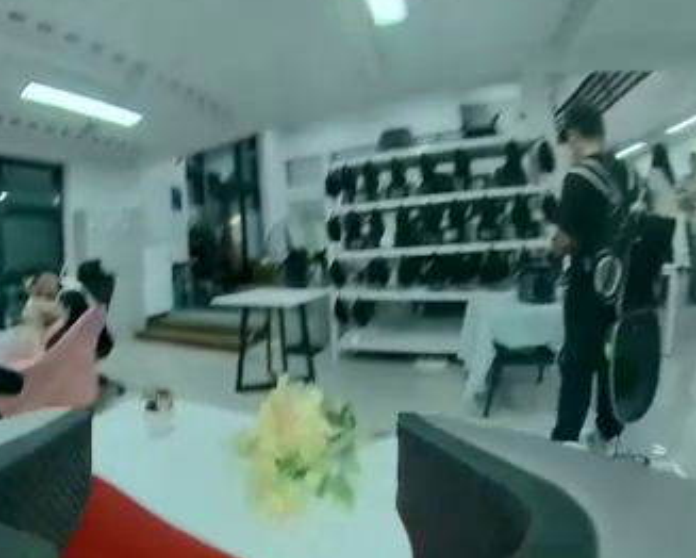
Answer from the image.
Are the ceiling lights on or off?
Switched on
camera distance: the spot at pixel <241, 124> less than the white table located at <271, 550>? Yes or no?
no
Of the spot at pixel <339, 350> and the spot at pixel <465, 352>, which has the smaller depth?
the spot at pixel <465, 352>
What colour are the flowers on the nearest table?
The flowers are pale yellow.
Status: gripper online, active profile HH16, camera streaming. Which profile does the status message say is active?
HH16
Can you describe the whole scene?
This is an indoor room with a flower bunch on a table in the foreground and chairs around it. Behind it are a small high table and tall white shelves holding rows of dark items. A person in dark clothes, wearing gear on their back, stands on the right.
